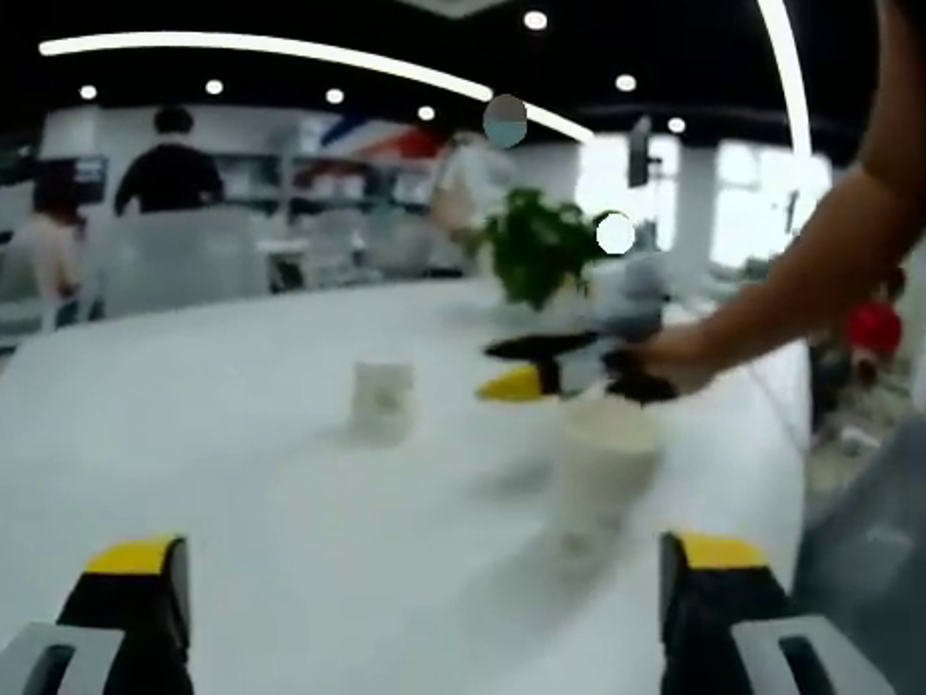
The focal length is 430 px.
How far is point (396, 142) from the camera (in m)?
5.59
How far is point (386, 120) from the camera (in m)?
5.43
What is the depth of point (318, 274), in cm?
290.8
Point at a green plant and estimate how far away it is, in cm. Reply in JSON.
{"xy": [543, 242], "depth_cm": 73.6}
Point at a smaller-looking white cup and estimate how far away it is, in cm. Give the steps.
Location: (384, 386)
Edges: (352, 402), (414, 402)
Apparent span = 414 - 352 = 62 px
True span ~ 6.1 cm
Distance = focal length * true span / apparent span = 430 * 6.1 / 62 = 42.3 cm
